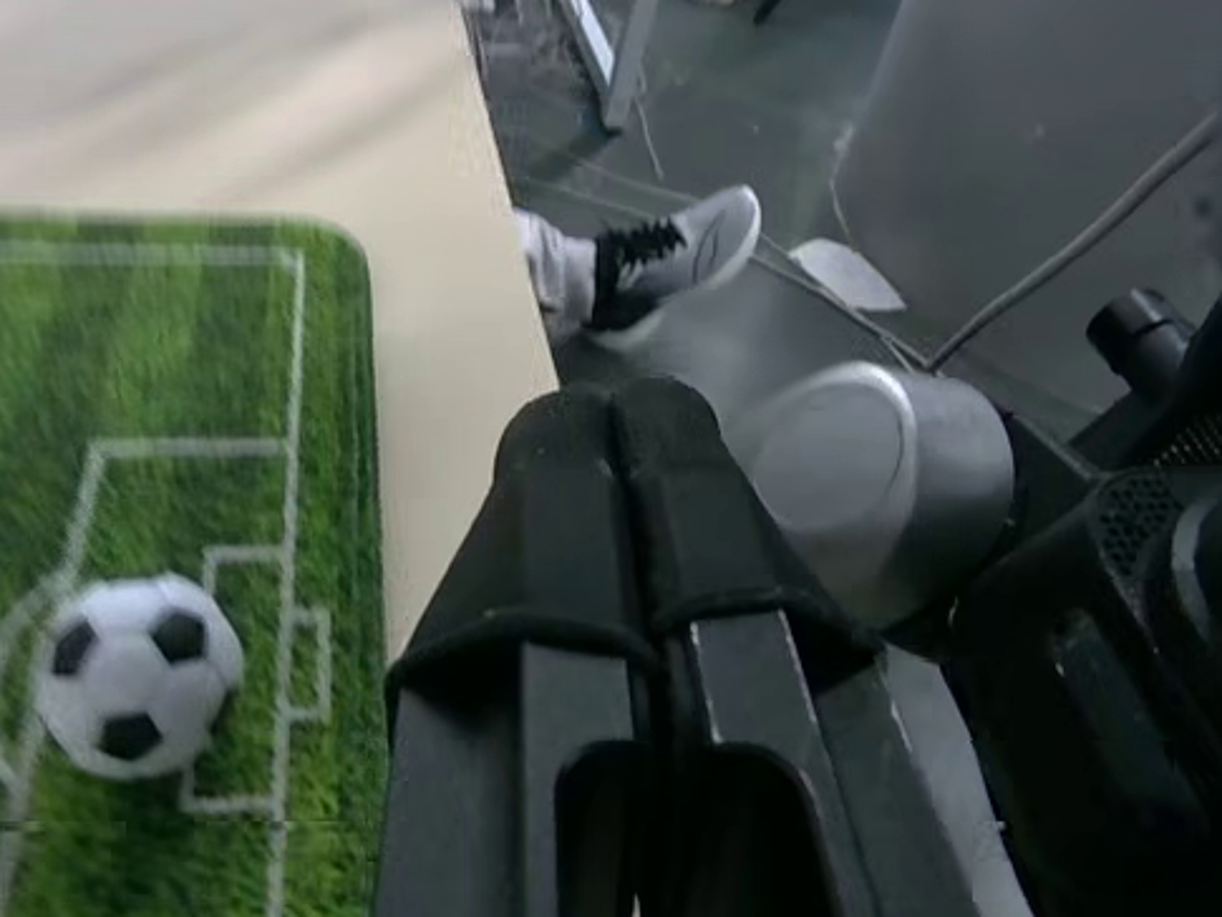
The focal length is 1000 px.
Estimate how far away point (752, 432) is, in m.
0.364
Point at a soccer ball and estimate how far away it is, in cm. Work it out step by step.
Pixel: (139, 656)
Opposite edges: (37, 690), (242, 666)
Apparent size = sqrt((242 - 37)^2 + (690 - 666)^2) = 206 px
True size: about 2.4 cm
Depth = focal length * true size / apparent size = 1000 * 2.4 / 206 = 11.7 cm
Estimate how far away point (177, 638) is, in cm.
12.1
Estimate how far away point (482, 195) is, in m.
0.218
